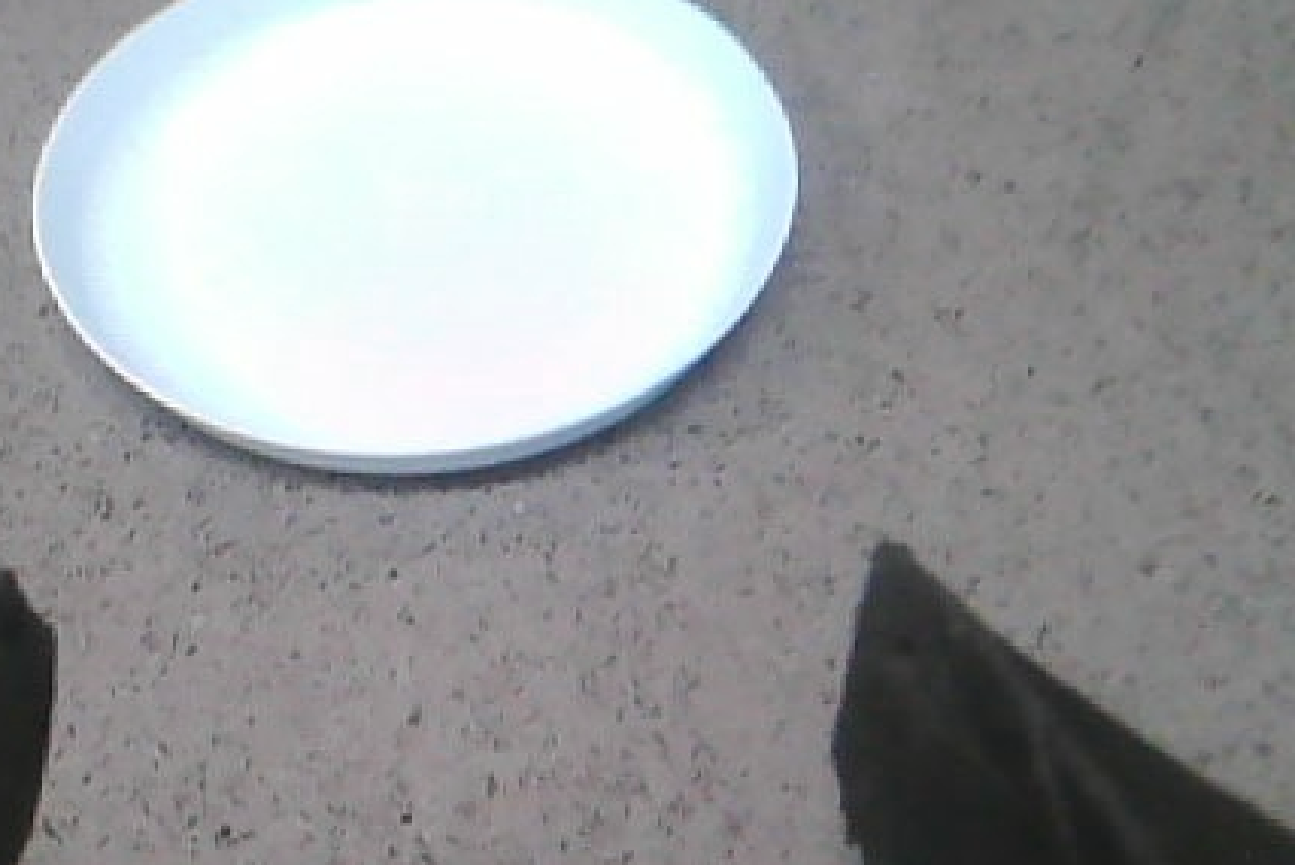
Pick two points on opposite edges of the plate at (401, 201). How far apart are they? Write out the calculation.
True size: about 18.2 cm
Edge pixels: (34, 204), (793, 204)
Size in pixels = 793 - 34 = 759 px
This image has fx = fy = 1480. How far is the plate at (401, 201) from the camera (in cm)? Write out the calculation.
Depth = focal length * true size / size in pixels = 1480 * 18.2 / 759 = 35.5 cm
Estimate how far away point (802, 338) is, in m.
0.348
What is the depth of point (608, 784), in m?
0.278
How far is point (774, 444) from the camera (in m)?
0.328
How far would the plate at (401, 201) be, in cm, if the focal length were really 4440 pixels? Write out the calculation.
Depth = focal length * true size / size in pixels = 4440 * 18.2 / 759 = 106.5 cm
